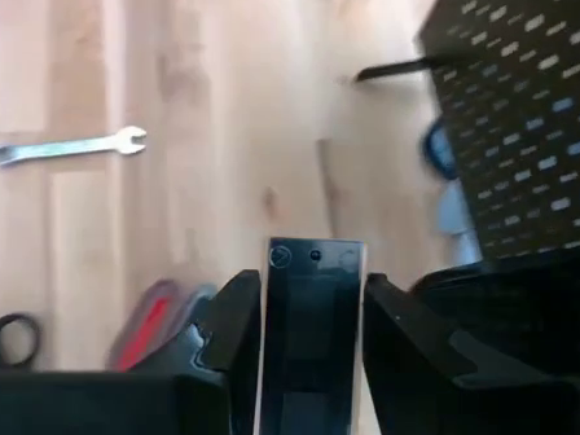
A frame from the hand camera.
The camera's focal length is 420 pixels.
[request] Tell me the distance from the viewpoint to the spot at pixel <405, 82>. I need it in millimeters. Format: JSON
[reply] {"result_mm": 424}
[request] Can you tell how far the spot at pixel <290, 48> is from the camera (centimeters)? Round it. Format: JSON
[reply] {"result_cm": 40}
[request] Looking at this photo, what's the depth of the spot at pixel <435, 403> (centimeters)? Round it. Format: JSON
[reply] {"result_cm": 6}
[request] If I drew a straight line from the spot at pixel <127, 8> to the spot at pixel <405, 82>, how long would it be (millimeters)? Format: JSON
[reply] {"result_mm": 275}
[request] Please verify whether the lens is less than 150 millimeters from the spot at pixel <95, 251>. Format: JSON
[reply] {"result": false}
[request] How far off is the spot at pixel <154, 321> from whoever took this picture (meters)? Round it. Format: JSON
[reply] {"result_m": 0.30}
